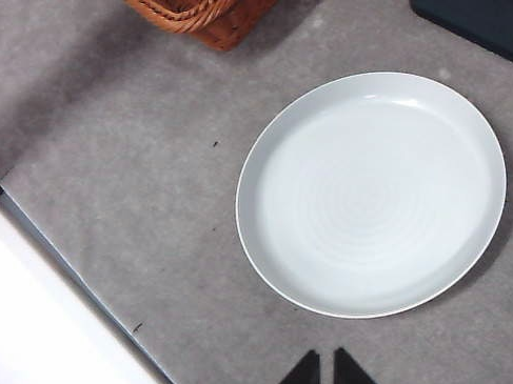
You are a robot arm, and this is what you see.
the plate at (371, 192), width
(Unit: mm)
About 184 mm.
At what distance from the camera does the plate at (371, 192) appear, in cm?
About 33.8 cm.
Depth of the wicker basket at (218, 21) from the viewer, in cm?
About 38.5 cm.
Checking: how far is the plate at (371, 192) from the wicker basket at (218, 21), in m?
About 0.192 m.
